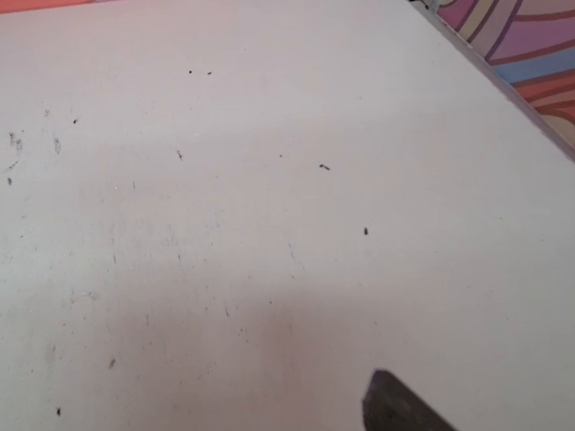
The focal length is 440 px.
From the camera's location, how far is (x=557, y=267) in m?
0.240

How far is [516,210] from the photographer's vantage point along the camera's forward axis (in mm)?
257

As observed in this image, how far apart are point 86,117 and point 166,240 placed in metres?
0.101

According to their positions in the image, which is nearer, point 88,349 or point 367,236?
point 88,349

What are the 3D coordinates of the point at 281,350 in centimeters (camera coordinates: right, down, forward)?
(-0.5, 4.9, 18.9)

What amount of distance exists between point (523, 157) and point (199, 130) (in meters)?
0.173

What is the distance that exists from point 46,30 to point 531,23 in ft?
1.186

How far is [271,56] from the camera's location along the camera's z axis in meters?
0.307

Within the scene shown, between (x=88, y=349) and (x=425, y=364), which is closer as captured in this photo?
(x=88, y=349)

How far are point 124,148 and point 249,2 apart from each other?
0.590 ft

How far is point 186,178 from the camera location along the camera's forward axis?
230mm

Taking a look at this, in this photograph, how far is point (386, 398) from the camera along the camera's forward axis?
10.1cm

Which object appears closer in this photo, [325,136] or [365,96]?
[325,136]

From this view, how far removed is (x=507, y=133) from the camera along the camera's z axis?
289 millimetres

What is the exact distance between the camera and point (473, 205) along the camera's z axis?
0.834ft

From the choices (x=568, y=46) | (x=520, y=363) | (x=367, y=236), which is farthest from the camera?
(x=568, y=46)

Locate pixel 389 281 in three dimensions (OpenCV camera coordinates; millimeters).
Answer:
(40, 25, 218)

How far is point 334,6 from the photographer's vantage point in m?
0.354

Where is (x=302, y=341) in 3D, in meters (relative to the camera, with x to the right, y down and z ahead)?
(0.003, 0.046, 0.193)

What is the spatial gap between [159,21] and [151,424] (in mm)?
268

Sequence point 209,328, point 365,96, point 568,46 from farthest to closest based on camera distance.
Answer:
point 568,46, point 365,96, point 209,328

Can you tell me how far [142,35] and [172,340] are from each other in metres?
0.223

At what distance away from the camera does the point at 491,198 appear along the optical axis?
25.8 cm
